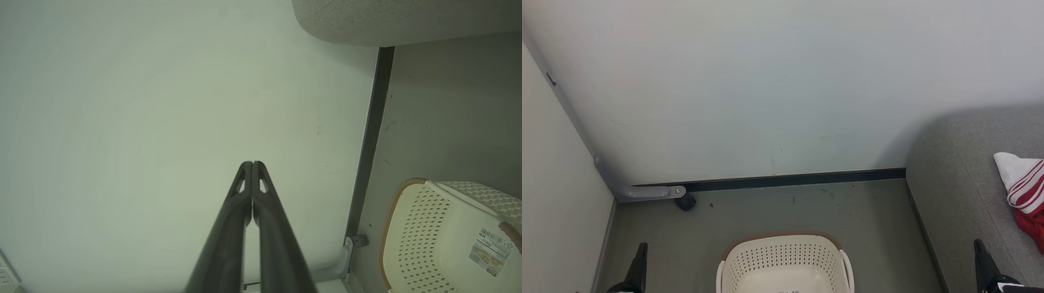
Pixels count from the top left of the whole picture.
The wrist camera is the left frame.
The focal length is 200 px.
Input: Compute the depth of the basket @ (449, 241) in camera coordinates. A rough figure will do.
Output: Estimated at 0.44 metres.
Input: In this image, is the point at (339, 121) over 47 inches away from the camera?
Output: no
